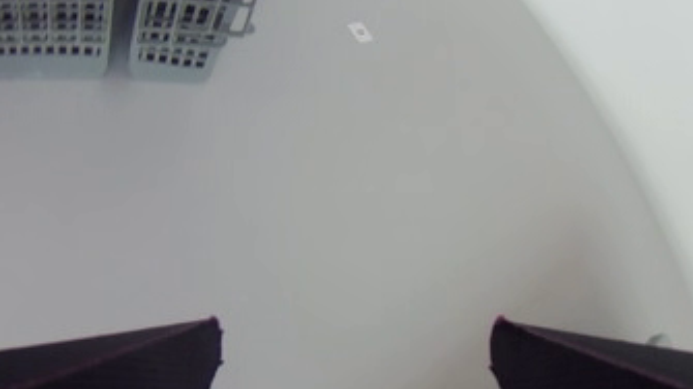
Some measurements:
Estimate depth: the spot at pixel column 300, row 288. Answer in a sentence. The spot at pixel column 300, row 288 is at a depth of 9.5 inches.
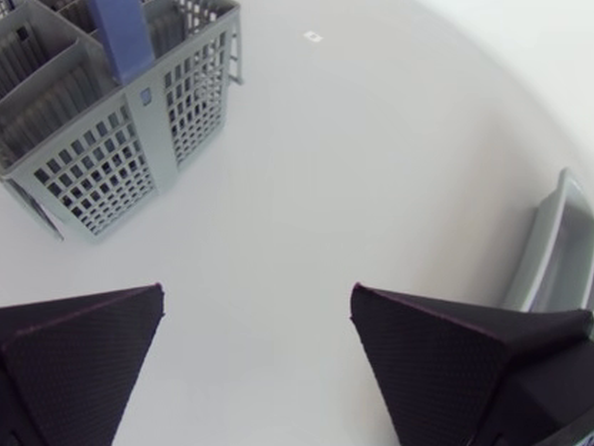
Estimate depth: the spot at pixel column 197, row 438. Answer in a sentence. The spot at pixel column 197, row 438 is at a depth of 6.7 inches.
